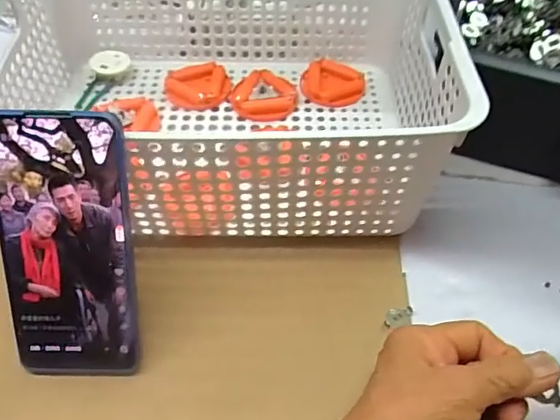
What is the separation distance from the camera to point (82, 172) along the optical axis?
291 mm

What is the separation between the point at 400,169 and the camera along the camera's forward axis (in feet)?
1.098

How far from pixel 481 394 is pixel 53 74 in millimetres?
445

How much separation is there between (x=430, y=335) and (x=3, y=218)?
0.825 ft

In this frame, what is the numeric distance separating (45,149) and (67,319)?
0.107m

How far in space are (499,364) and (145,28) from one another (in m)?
0.442

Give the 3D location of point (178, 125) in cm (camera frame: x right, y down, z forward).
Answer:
(-9.5, -8.0, 48.6)

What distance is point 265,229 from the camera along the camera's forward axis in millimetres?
390

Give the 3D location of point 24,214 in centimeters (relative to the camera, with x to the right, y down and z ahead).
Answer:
(-14.7, 0.2, 29.8)

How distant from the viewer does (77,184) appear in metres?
0.293

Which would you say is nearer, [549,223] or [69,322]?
[69,322]

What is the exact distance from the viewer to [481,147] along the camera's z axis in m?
0.460

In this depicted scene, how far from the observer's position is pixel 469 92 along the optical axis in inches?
12.66

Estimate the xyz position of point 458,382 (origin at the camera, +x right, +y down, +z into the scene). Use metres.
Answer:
(0.085, 0.082, 0.245)

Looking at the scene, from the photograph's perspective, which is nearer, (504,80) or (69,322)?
(69,322)

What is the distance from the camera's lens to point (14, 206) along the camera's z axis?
0.974 ft

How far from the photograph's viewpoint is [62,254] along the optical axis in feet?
1.006

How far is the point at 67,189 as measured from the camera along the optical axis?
0.293m

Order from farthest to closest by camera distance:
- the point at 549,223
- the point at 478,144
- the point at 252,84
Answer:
1. the point at 252,84
2. the point at 478,144
3. the point at 549,223

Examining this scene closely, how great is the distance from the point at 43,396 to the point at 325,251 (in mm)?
219

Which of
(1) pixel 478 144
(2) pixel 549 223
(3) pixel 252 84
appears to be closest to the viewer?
(2) pixel 549 223

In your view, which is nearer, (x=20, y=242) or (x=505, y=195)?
(x=20, y=242)

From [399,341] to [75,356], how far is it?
0.203 meters
